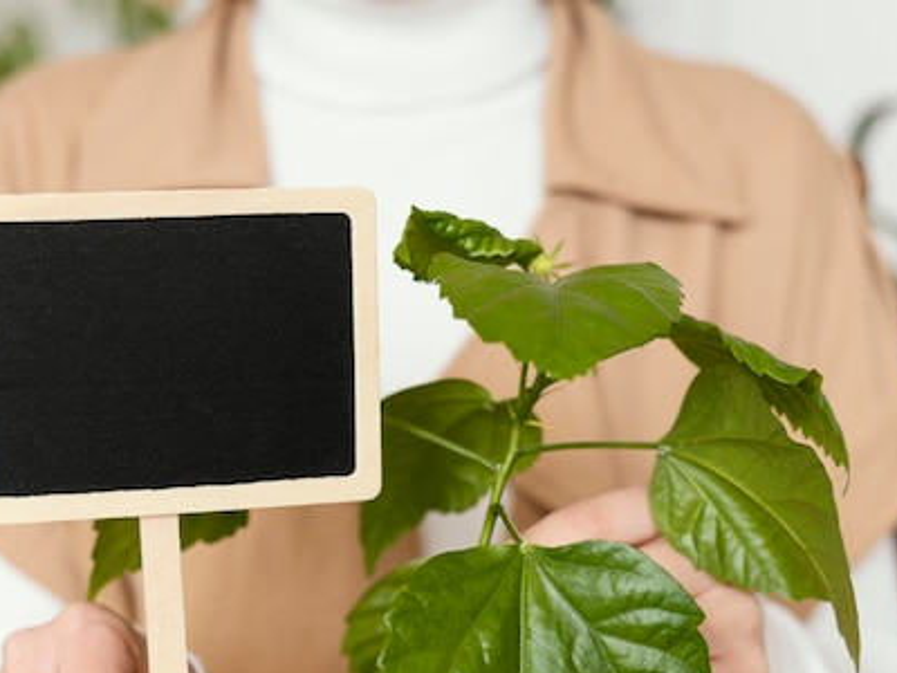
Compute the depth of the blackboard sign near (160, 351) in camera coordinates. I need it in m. 0.903 meters
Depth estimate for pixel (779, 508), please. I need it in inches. 36.4 inches
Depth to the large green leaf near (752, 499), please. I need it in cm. 92.5 centimeters
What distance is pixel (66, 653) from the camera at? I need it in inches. 39.3 inches
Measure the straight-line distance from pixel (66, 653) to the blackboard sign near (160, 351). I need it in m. 0.154 meters
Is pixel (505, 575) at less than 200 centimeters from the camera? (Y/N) Y
